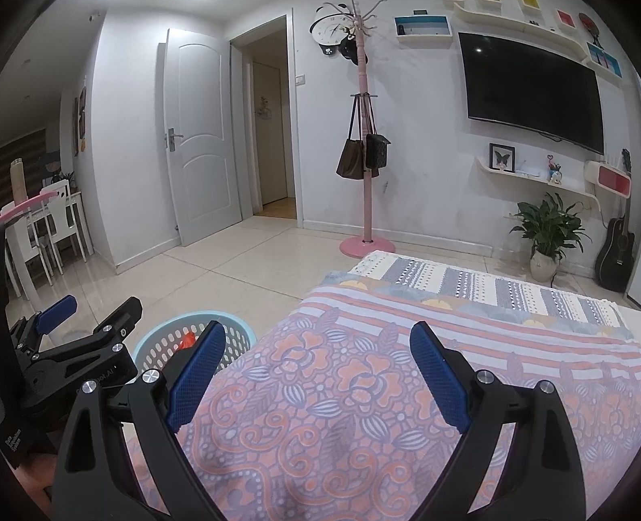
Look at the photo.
Checking the surface at (448,440) against the patterned tablecloth at (360,393), the one with less depth is the surface at (448,440).
The camera depth at the basket at (168,341) is 460 mm.
Looking through the camera, the surface at (514,283) is about 429 mm away.
The distance between the lens and the surface at (231,450) is 179 mm.
Comparing the surface at (205,455) and the surface at (183,231), the smaller distance from the camera belongs to the surface at (205,455).
Of the surface at (414,87) and the surface at (429,410), the one with the larger depth is the surface at (414,87).
